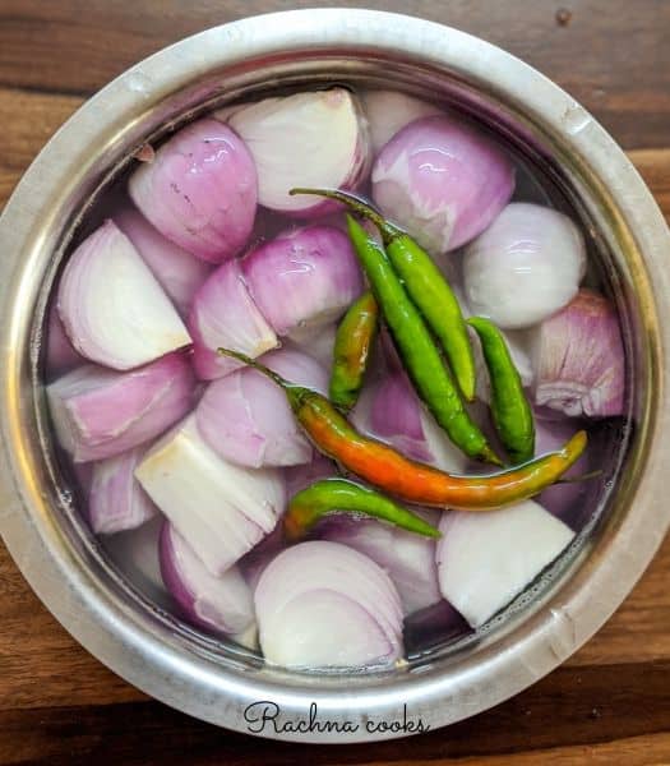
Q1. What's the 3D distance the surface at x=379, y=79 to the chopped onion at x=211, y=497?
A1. About 0.138 m

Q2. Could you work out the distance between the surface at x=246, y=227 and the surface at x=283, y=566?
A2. About 0.106 m

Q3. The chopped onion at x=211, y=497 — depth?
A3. About 0.382 m

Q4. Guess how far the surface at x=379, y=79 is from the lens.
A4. About 0.378 m

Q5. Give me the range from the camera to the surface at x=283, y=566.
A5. About 0.389 m

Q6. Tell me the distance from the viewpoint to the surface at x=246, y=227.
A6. About 0.382 m

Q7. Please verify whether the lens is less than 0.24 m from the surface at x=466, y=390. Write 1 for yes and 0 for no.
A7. 0

